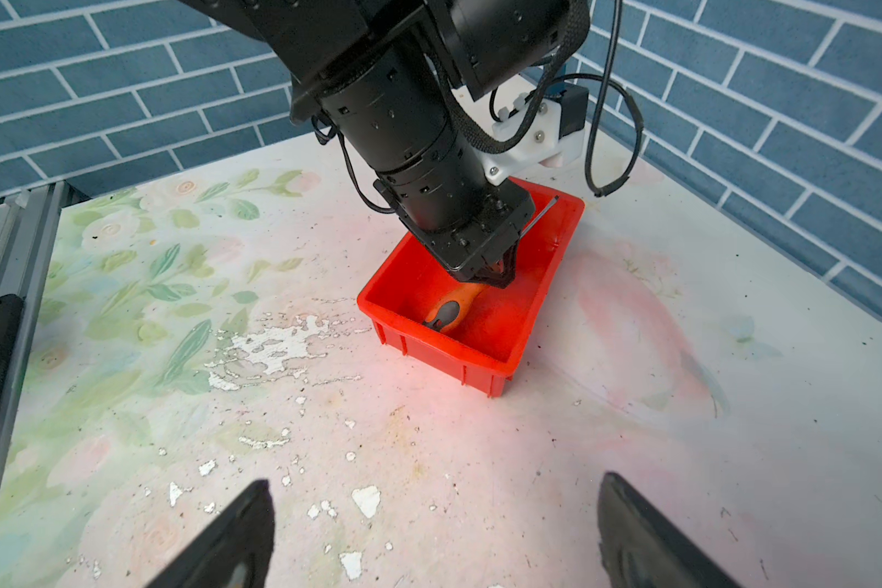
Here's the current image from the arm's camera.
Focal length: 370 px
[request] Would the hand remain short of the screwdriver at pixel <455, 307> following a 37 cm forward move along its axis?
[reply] no
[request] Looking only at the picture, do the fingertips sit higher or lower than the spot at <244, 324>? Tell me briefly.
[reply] The fingertips are lower in the picture.
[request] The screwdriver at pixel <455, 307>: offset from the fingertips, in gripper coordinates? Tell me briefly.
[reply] You'd move 2.8 cm right, 8.6 cm down and 23.0 cm forward.
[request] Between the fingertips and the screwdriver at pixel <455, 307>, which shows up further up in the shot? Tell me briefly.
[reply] In the shot, the screwdriver at pixel <455, 307> appears further up.
